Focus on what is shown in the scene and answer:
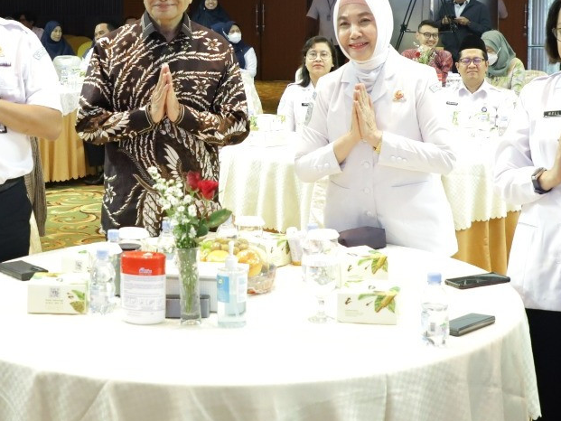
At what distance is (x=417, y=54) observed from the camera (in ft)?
31.2

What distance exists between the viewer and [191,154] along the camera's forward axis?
3652 millimetres

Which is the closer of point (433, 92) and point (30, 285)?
point (30, 285)

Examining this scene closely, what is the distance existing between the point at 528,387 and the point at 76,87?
29.9 feet

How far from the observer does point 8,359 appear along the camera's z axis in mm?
2281

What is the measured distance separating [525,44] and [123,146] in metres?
17.6

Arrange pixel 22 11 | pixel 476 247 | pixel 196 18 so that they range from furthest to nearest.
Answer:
pixel 22 11, pixel 196 18, pixel 476 247

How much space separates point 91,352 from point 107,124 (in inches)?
55.9

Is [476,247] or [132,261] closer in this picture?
[132,261]

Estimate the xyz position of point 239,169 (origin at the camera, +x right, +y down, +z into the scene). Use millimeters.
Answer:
(-228, -230, 6146)

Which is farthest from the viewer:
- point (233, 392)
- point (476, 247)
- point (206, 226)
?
point (476, 247)

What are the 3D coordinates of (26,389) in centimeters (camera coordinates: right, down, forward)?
(-51, 36, 223)

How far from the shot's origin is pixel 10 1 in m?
19.7

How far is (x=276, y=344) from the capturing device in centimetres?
241

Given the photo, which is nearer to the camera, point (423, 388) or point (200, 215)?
point (423, 388)

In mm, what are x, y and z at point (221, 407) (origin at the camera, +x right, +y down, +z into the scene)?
(-114, 378, 2135)

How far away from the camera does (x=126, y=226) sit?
363 cm

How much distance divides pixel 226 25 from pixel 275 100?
131 inches

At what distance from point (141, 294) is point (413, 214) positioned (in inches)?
50.4

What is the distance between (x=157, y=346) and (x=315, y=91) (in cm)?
159

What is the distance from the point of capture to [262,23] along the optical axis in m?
21.5

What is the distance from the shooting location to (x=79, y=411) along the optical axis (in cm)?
219

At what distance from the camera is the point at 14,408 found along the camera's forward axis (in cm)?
225
